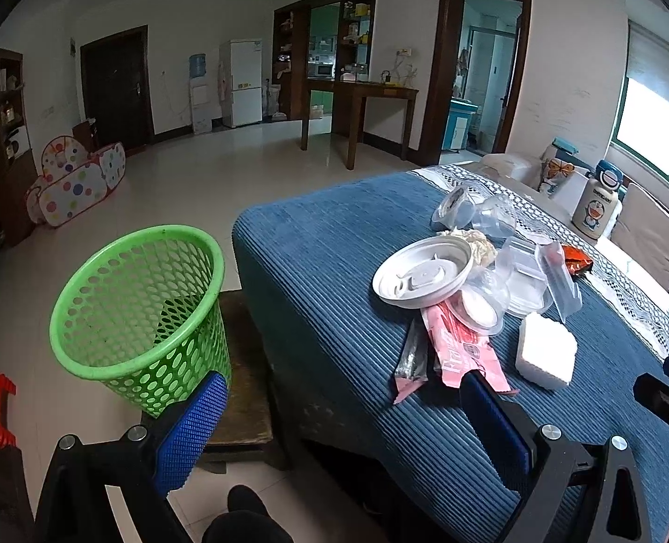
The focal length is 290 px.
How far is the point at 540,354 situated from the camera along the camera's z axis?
0.187 metres

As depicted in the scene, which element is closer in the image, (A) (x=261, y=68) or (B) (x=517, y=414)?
(B) (x=517, y=414)

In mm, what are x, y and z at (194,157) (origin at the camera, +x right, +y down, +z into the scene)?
(-1534, -1272, 2728)

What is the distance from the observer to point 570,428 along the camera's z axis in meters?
0.153

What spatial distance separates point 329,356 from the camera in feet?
0.751

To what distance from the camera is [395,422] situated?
0.184 m

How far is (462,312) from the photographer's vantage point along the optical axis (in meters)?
0.227

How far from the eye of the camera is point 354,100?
2023 millimetres

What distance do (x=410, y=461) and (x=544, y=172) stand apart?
2.063 meters

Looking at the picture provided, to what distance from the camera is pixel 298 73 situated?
3775mm

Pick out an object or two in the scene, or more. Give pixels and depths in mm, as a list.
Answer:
- basket (141, 316): 434 mm
- stool (243, 394): 443 mm

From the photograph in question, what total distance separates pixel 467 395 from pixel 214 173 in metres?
2.683

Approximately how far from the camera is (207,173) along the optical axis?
2.326 metres

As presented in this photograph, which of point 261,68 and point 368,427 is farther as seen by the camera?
point 261,68

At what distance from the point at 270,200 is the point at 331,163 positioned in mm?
888

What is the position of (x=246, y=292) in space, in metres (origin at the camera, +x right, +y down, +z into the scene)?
(-0.124, 0.028, 0.394)

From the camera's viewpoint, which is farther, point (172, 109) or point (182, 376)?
point (172, 109)

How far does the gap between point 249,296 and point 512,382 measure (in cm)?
33.5
